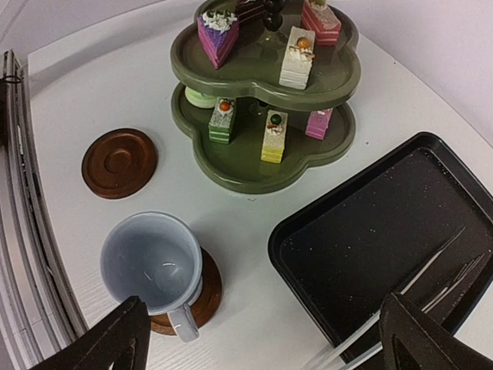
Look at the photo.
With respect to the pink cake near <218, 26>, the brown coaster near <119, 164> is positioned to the left in the frame.
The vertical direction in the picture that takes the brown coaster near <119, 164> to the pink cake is up.
